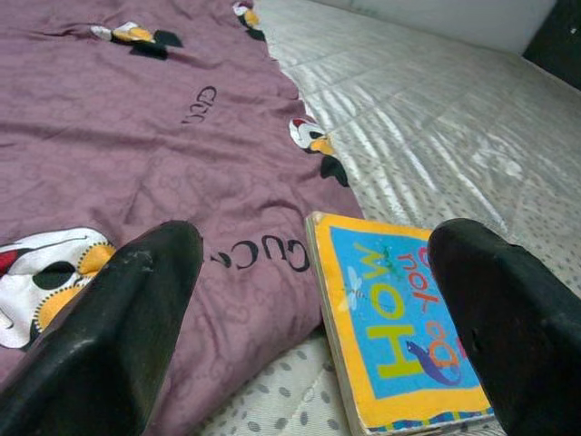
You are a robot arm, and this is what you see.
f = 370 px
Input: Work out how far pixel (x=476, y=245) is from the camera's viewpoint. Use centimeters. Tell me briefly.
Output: The estimated depth of pixel (x=476, y=245) from the camera is 8 cm.
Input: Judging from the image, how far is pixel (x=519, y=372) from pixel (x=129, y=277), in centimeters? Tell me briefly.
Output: The distance of pixel (x=519, y=372) from pixel (x=129, y=277) is about 7 cm.
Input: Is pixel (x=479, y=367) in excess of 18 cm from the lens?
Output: no
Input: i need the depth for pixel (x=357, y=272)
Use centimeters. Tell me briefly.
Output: In camera coordinates, pixel (x=357, y=272) has a depth of 29 cm.
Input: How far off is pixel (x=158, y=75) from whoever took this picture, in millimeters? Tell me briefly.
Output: The range from the camera to pixel (x=158, y=75) is 490 mm.
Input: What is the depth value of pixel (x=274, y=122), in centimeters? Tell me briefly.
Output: The estimated depth of pixel (x=274, y=122) from the camera is 47 cm.
